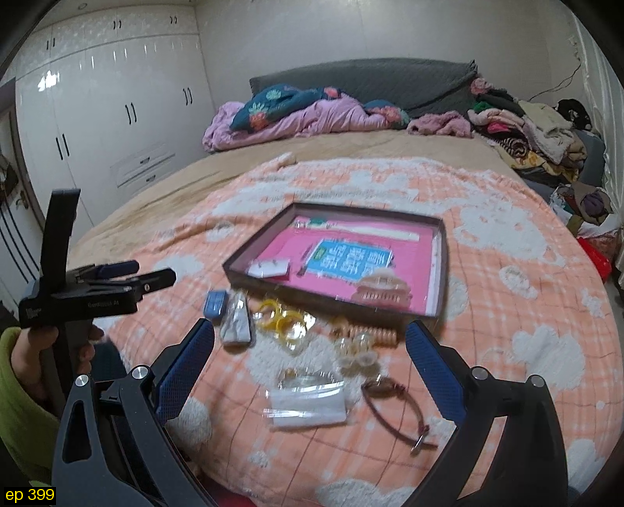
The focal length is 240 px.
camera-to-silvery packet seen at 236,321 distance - 28.2 cm
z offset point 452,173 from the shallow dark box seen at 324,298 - 35.4 cm
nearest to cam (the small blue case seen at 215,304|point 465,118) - The small blue case seen at 215,304
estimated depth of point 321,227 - 46.5 cm
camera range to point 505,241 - 34.0 cm
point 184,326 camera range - 31.2 cm
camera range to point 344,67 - 160.8 cm
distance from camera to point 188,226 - 53.7 cm
